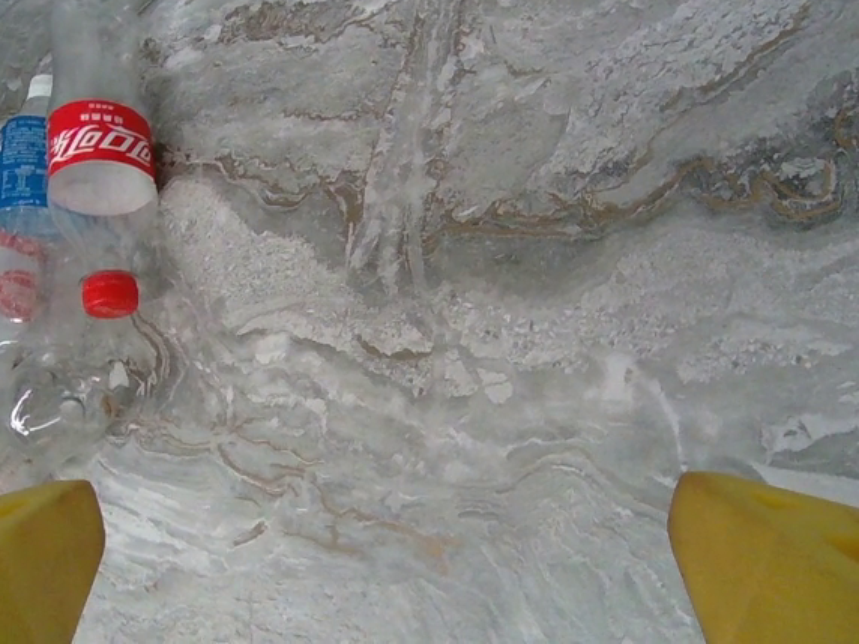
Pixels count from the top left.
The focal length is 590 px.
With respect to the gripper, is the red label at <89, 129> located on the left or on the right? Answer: Easy: left.
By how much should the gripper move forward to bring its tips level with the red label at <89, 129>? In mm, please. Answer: That'd be 285 mm.
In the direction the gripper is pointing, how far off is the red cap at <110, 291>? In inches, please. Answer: Looks like 8.9 in.
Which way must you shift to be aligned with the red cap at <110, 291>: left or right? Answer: Left, no doubt.
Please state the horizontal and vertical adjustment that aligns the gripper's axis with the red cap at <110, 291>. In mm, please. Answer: The gripper should go 152 mm left and 72 mm down.
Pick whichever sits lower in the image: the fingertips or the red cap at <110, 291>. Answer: The fingertips are lower in the image.
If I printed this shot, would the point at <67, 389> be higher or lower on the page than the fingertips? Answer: In the shot, the point at <67, 389> appears higher than the fingertips.
